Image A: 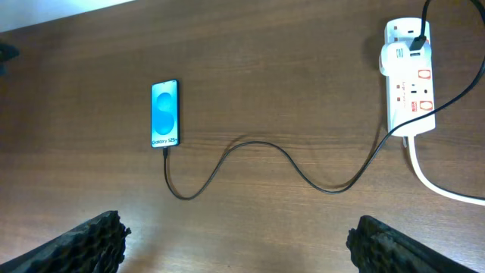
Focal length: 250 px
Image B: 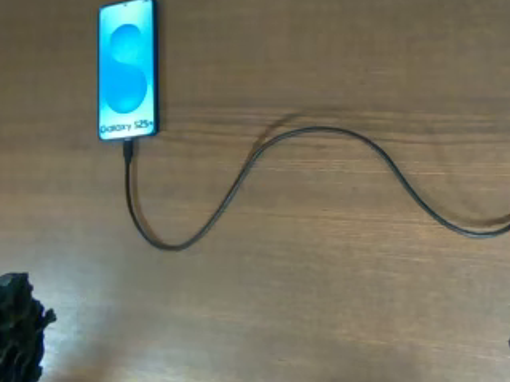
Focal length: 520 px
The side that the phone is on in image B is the left.
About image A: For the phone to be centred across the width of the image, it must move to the right.
